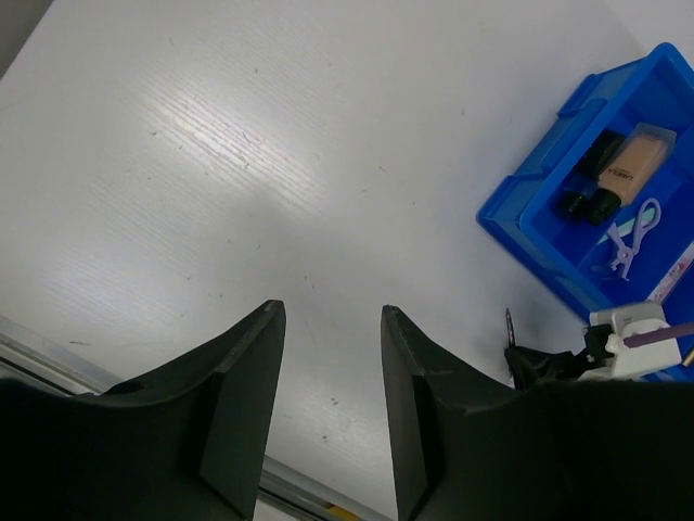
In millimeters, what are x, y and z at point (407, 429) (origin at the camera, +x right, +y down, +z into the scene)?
(12, 33, 85)

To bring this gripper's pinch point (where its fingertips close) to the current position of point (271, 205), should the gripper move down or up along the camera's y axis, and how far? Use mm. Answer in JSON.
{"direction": "up", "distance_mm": 70}

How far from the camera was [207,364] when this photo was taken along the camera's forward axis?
8.9cm

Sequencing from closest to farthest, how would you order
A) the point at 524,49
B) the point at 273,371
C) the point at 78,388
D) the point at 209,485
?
the point at 209,485 → the point at 273,371 → the point at 78,388 → the point at 524,49

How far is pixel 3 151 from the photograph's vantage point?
33.8cm

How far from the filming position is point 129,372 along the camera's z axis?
1.270ft

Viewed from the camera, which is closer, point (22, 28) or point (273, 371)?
point (273, 371)

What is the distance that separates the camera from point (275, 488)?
1.431 feet

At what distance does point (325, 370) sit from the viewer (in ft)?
1.388

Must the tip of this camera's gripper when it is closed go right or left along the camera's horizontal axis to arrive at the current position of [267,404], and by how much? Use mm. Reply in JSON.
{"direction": "left", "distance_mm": 18}

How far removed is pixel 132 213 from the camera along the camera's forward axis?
36.5cm

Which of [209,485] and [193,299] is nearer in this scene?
[209,485]

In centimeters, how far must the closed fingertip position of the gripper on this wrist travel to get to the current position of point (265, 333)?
3.4

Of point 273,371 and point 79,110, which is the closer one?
point 273,371

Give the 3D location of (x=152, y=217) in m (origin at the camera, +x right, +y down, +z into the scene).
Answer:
(-0.169, -0.041, 0.368)

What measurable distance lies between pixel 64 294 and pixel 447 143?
371 mm

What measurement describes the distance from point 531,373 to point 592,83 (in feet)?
0.923

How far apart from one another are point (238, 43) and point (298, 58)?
0.170ft

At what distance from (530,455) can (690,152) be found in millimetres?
513

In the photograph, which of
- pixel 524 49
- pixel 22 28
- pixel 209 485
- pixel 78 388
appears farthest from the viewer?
pixel 524 49

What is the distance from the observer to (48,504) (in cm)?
4.0

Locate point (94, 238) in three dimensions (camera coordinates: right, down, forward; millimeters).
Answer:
(-216, -23, 362)

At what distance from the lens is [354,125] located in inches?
15.27

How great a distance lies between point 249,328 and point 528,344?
16.52 inches

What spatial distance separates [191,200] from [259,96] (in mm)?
108

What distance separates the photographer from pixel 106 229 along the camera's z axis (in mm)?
363

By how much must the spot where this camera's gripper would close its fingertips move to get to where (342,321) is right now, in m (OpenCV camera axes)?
(0.001, 0.039, 0.268)
